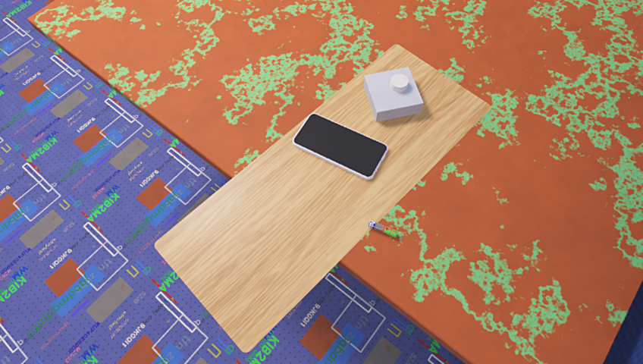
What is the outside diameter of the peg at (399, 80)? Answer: 3.0 cm.
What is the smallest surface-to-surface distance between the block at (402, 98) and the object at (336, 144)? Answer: 3.7 cm.
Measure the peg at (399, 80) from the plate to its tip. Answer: 1.3 cm.
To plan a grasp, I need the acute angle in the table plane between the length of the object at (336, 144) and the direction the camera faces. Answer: 57 degrees.
